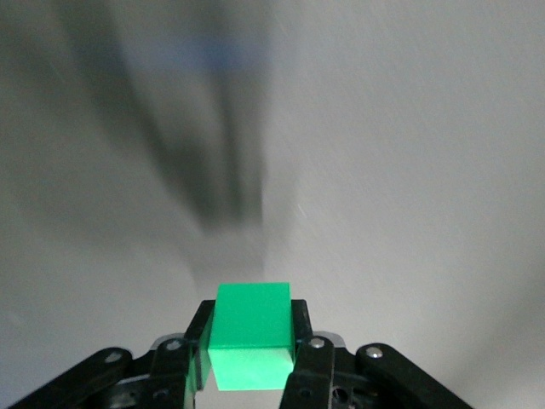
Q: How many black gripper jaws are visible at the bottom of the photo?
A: There are two black gripper jaws visible.
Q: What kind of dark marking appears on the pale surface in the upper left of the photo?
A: Blurred dark shadow streaks
Q: width check, the green cube seen at (249, 334) vs 6 centimetres: is it wider
(yes/no)
A: No.
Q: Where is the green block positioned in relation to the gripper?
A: The green block is between the black jaws of the gripper.
